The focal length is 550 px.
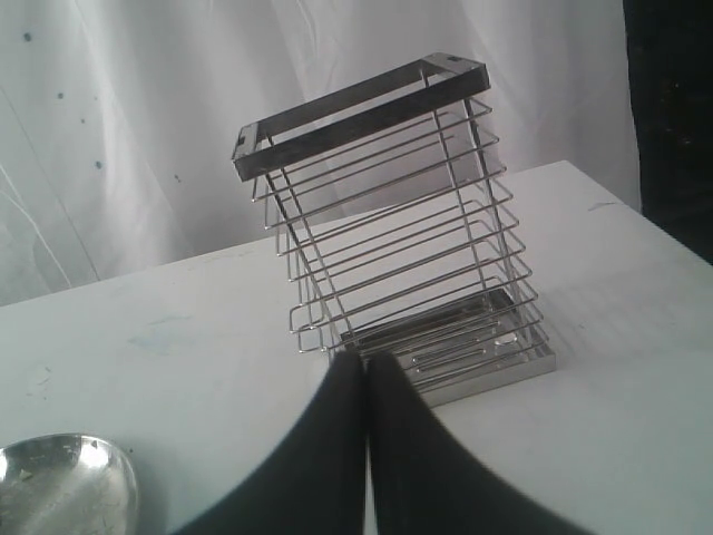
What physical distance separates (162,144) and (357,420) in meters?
0.733

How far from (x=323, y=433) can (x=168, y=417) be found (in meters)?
0.418

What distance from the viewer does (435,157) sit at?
782mm

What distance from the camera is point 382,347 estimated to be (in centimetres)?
45.5

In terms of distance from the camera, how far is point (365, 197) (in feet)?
2.581

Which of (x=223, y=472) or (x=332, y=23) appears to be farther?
(x=332, y=23)

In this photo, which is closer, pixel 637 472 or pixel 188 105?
pixel 637 472

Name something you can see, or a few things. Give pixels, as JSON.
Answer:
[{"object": "empty wire holder", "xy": [391, 234]}]

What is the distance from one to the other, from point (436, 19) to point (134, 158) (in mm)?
444

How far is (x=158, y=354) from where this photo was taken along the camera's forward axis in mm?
549

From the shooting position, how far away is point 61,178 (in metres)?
0.770

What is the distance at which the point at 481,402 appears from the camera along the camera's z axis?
38.4 cm

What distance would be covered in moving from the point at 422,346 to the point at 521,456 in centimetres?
12.5

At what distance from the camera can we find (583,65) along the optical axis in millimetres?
737

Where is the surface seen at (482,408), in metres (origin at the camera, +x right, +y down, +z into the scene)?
(0.087, 0.112, 0.378)

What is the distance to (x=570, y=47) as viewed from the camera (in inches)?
28.62

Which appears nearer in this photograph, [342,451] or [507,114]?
[342,451]

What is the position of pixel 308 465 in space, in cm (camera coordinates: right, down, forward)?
(-0.6, 2.9, 7.4)
